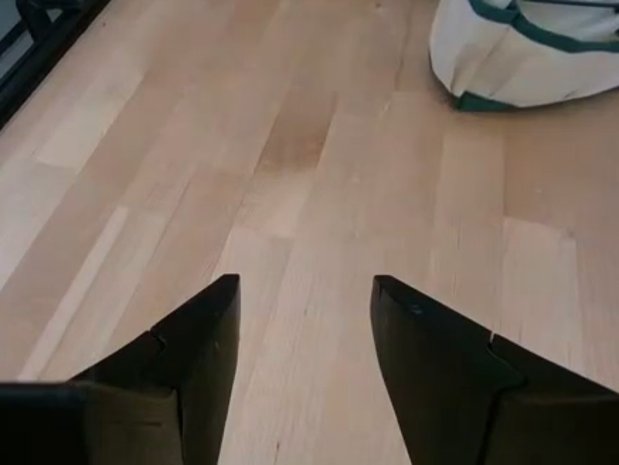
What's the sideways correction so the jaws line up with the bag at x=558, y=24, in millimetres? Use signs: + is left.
-195
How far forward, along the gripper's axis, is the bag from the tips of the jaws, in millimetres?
245
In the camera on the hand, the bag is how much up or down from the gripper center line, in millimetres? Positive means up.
72
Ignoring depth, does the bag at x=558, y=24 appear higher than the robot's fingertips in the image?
yes
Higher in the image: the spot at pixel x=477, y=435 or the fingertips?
the fingertips
